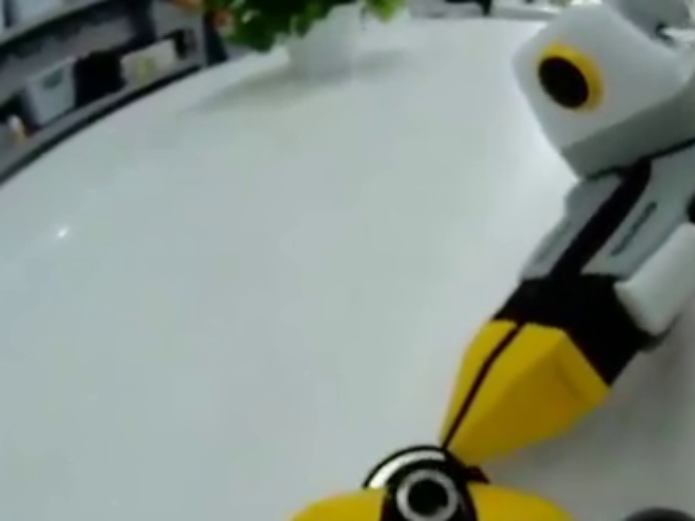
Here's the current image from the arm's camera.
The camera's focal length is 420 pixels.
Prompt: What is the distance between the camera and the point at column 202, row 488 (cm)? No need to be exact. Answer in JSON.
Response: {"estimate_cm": 15}

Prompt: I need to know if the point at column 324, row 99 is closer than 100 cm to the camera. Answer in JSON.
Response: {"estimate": true}

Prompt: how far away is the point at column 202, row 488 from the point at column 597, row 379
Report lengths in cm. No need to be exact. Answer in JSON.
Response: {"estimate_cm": 15}

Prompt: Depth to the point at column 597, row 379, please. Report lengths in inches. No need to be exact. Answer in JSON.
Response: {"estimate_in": 4}

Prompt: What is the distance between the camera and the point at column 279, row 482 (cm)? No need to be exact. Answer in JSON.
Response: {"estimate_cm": 15}

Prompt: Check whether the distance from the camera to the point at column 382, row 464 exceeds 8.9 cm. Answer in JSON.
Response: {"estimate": true}

